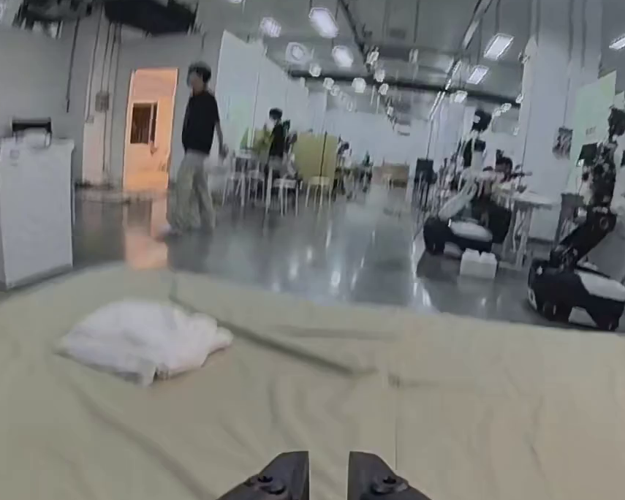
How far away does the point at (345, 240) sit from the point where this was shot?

424.5 cm

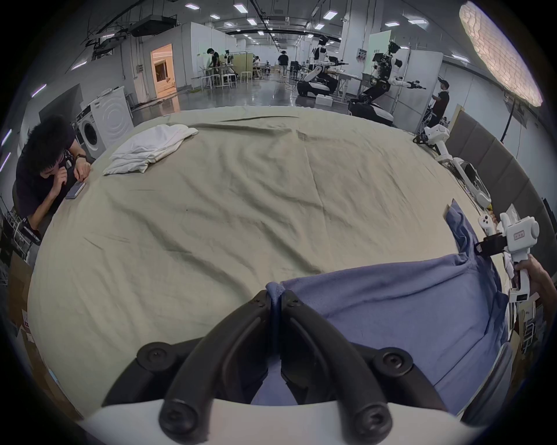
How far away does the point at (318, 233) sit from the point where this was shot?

21.6 cm

